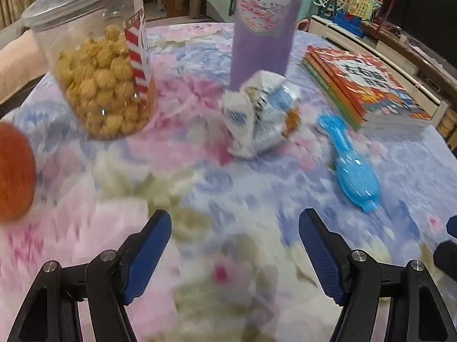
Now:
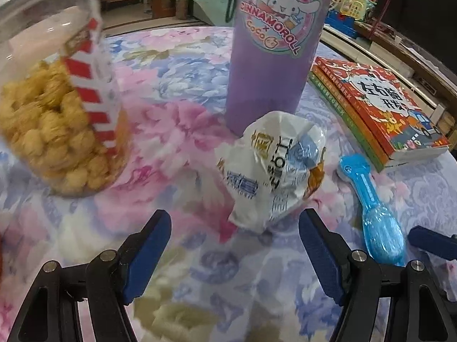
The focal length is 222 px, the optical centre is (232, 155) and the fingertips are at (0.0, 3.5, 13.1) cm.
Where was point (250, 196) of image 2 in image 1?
[241, 125]
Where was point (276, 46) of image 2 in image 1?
[261, 29]
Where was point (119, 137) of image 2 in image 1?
[149, 93]
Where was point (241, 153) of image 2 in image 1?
[235, 97]
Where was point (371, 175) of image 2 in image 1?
[347, 132]
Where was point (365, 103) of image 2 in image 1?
[346, 79]
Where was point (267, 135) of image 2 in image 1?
[254, 87]
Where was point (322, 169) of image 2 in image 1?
[297, 114]
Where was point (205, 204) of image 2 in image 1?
[210, 142]
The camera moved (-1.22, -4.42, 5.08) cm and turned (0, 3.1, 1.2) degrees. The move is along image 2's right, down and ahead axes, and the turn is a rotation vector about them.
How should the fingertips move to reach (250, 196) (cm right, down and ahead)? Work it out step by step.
In image 1: (241, 125)
Lens distortion: small
Without the rotation = (241, 125) rotated by (0, -3.1, -1.2) degrees = (228, 125)
Parallax in y = 125 − 196 = -71 px
Pixels from centre = 125 − 155 = -30 px
Depth = (focal length × move down − pixels from centre × move ahead) ÷ parallax = (222 × (-4.42) − (-30) × 5.08) ÷ (-71) = (-981.24 − (-152.4)) ÷ (-71) = -828.84 ÷ (-71) = 11.7 cm
Right of the camera = (x − centre x) × depth ÷ focal length = (250 − 232) × 11.7 ÷ 222 = 0.9 cm
Down from the camera = (y − centre y) × depth ÷ focal length = (196 − 155) × 11.7 ÷ 222 = 2.2 cm
From the fingertips = (right, down, depth) − fingertips = (0.9, 2.2, 11.7) − (0.0, 3.5, 13.1) = (0.9, -1.3, -1.4) cm
If I closed now, would that point be between the fingertips? maybe
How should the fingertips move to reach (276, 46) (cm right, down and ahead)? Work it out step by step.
In image 1: (261, 29)
Lens distortion: noticeable, but triangulation still works here
Without the rotation = (261, 29) rotated by (0, -3.1, -1.2) degrees = (246, 29)
Parallax in x = 246 − 276 = -30 px
Pixels from centre = 246 − 232 = 14 px
Depth = (focal length × move right − pixels from centre × move ahead) ÷ parallax = (222 × (-1.22) − 14 × 5.08) ÷ (-30) = (-270.84 − 71.12) ÷ (-30) = -341.96 ÷ (-30) = 11.4 cm
Right of the camera ≈ 2.5 cm
Down from the camera ≈ -6.2 cm
From the fingertips = (right, down, depth) − fingertips = (2.5, -6.2, 11.4) − (0.0, 3.5, 13.1) = (2.5, -9.7, -1.7) cm
If I closed now, would that point be between the fingertips? no
